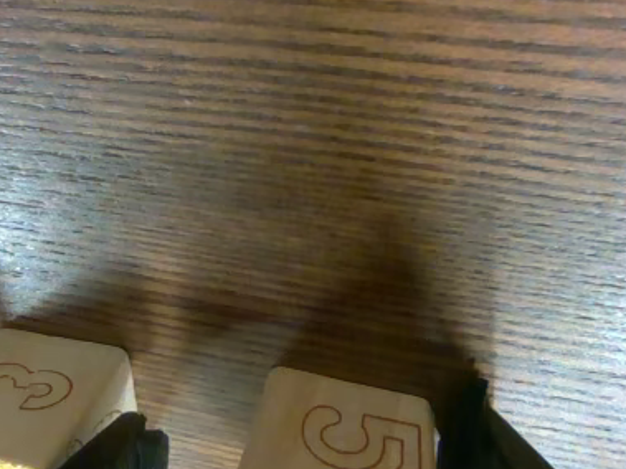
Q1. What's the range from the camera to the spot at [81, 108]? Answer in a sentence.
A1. Seen from the camera, the spot at [81, 108] lies at a depth of 8.2 centimeters.

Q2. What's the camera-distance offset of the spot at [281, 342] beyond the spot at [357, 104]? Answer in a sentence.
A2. Along the optical axis, the spot at [281, 342] is offset behind the spot at [357, 104] by 2.1 centimeters.

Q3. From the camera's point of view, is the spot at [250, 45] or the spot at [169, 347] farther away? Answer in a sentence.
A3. Between the spot at [169, 347] and the spot at [250, 45], the one lying at greater depth is the spot at [169, 347].

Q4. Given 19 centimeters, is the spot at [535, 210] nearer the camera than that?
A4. Yep

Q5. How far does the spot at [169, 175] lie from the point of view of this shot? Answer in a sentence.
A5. The spot at [169, 175] sits 8.5 centimeters from the camera.

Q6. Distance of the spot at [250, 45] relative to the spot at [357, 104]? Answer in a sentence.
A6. The Euclidean distance from the spot at [357, 104] to the spot at [250, 45] measures 1.7 centimeters.

